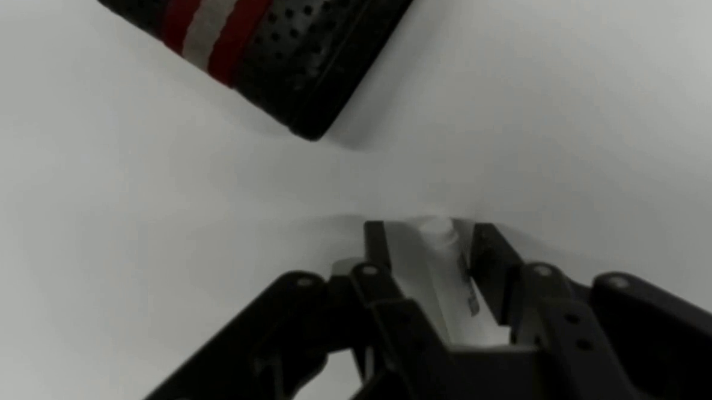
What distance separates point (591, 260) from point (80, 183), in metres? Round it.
approximately 0.21 metres

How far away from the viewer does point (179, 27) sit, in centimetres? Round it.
approximately 14 centimetres

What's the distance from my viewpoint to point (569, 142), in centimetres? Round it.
approximately 16 centimetres

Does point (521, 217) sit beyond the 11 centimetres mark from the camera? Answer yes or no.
yes

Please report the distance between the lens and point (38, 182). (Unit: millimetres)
approximately 177 millimetres

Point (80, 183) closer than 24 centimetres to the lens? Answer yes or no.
yes

